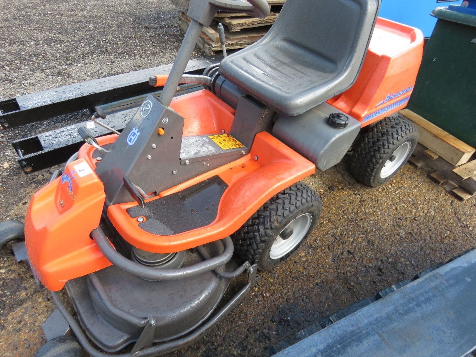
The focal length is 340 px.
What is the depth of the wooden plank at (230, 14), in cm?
335.0
